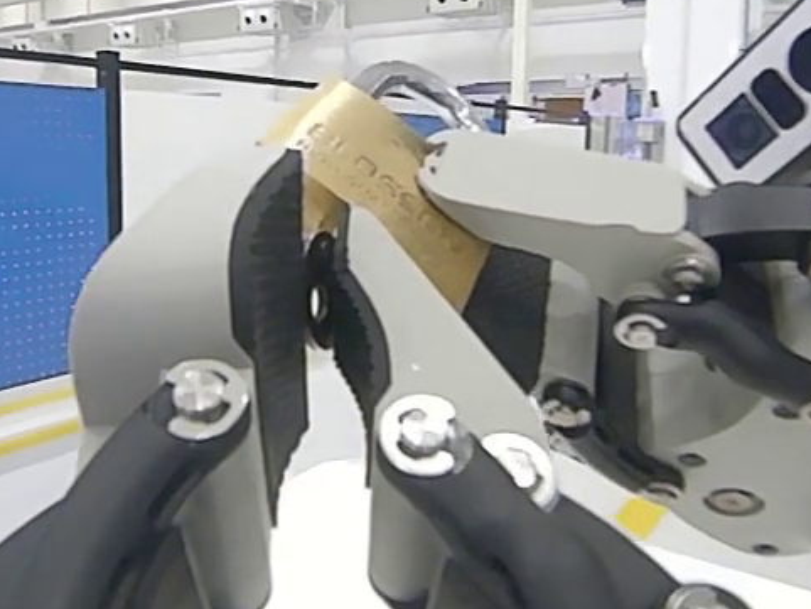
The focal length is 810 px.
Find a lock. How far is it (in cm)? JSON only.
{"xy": [380, 179], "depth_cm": 15.0}
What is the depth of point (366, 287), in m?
0.111
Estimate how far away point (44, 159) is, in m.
2.449
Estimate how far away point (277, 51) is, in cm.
687.4
